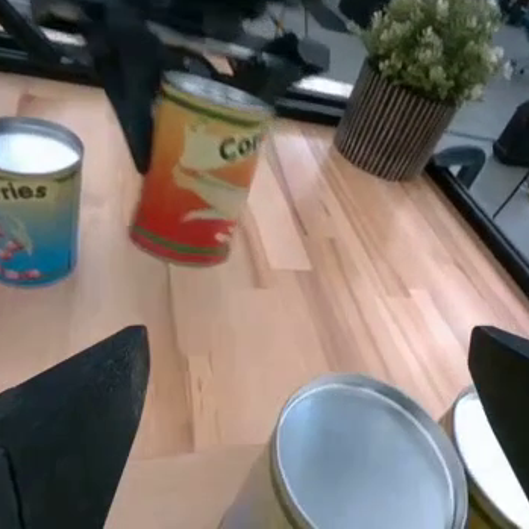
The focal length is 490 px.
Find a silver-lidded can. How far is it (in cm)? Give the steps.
Position in the image: (26, 150)
Endpoints: (25, 118), (25, 285)
Size in the image = 285 - 118 = 167 px
True size ~ 11.4 cm
Depth = focal length * true size / size in the image = 490 * 11.4 / 167 = 33.4 cm
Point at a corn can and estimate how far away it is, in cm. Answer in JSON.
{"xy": [488, 461], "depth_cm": 18.0}
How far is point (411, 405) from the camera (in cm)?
18.8
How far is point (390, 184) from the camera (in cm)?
64.0
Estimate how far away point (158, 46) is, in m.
0.274
